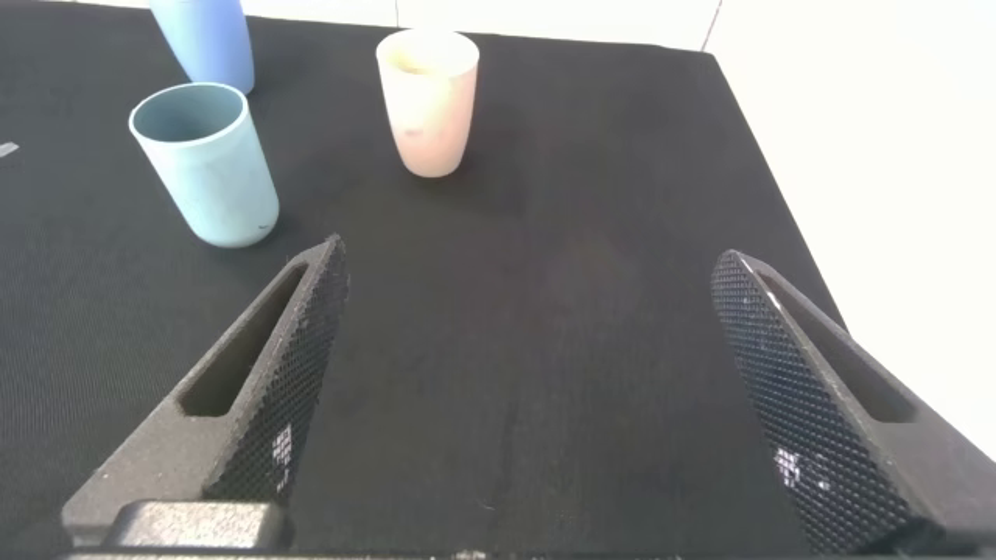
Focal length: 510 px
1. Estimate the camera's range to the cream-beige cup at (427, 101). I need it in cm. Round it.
~38 centimetres
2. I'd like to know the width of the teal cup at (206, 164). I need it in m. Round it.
~0.07 metres
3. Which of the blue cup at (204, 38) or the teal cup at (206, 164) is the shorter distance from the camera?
The teal cup
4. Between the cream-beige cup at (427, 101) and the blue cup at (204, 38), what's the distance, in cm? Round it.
~24 centimetres
